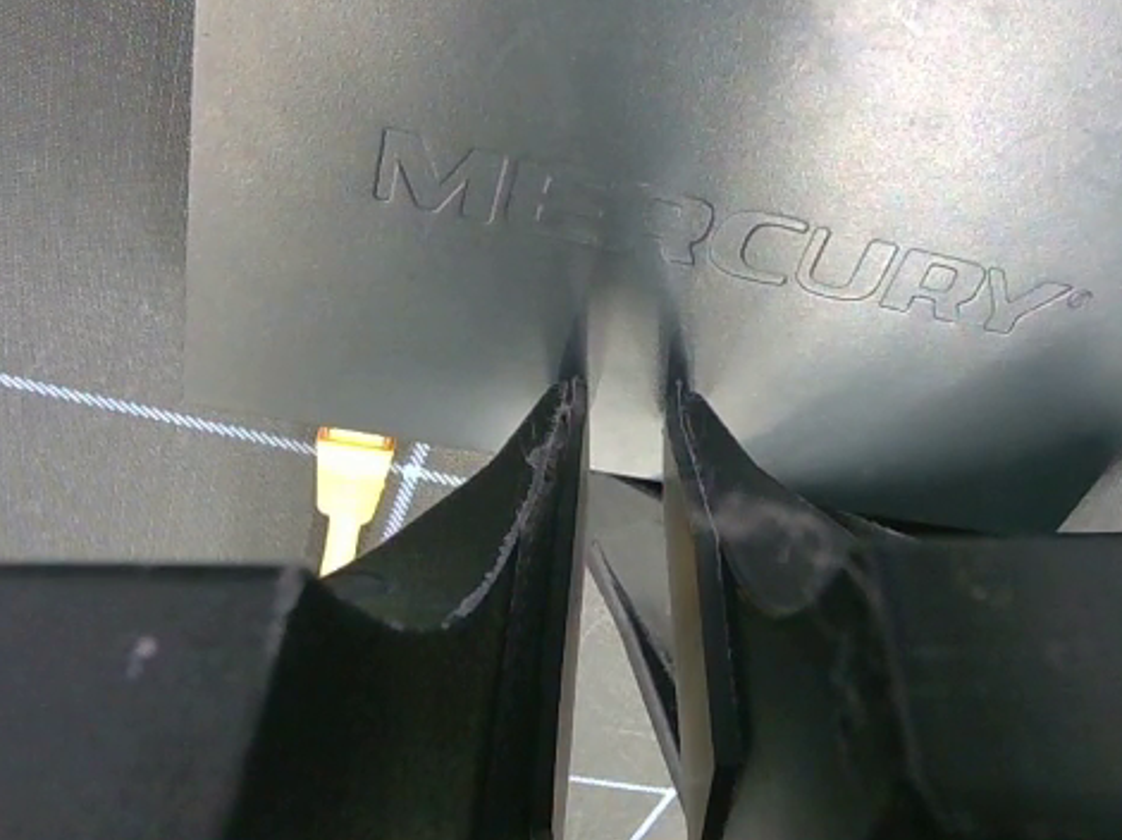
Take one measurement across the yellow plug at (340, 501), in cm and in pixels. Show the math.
Actual span ≈ 1.1 cm
Edge pixels: (315, 500), (377, 503)
Span in the image = √((377 - 315)² + (503 - 500)²) = 62 px
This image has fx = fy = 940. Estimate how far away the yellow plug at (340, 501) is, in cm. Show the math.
Depth = focal length × actual span / span in the image = 940 × 1.1 / 62 = 16.7 cm
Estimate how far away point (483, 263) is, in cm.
13.5
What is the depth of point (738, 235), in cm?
13.5
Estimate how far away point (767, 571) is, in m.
0.074
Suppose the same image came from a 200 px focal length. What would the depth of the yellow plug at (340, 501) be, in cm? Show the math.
Depth = focal length × actual span / span in the image = 200 × 1.1 / 62 = 3.5 cm
